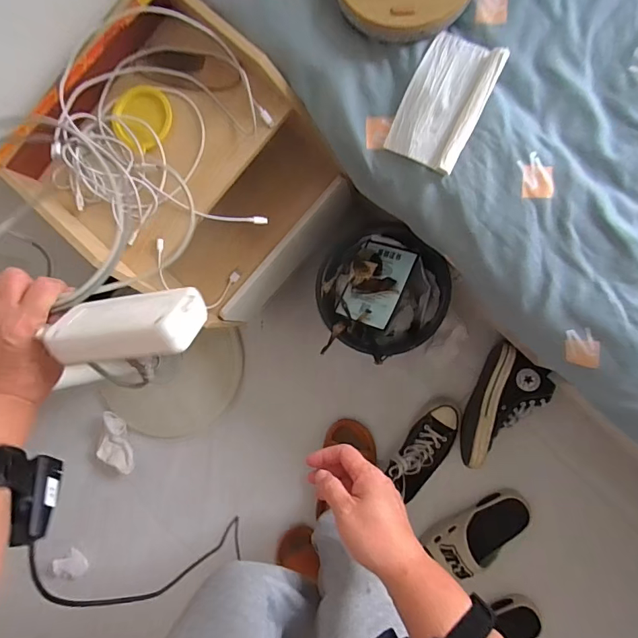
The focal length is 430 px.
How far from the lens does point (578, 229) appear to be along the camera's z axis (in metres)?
0.528

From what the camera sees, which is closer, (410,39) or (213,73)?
(410,39)

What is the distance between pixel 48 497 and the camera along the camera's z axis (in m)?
0.383

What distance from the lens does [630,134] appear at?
0.524 meters

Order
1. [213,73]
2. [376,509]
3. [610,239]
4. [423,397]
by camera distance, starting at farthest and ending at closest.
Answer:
[423,397] → [213,73] → [610,239] → [376,509]

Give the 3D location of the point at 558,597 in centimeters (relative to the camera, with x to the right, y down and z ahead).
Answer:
(58.4, 68.1, 106.1)

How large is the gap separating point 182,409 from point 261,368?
8.58 inches

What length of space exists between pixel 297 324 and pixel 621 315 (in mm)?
651

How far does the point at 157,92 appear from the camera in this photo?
0.637 m

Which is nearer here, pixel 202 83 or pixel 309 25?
pixel 309 25

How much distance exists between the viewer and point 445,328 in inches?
38.57

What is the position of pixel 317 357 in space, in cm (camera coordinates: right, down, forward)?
(-0.2, 9.1, 103.4)

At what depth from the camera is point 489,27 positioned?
0.538 meters

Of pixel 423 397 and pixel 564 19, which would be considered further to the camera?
pixel 423 397

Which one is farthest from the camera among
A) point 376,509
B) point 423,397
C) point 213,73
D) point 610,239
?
point 423,397

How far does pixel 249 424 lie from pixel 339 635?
0.599 m

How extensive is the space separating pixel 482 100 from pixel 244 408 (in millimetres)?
828

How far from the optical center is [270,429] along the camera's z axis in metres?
1.073

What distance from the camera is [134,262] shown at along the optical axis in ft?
2.096

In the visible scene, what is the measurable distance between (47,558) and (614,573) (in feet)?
4.406

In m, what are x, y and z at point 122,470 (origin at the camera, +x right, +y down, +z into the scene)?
(-0.484, 0.373, 1.071)

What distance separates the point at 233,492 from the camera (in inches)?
42.08

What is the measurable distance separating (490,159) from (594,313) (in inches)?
8.97
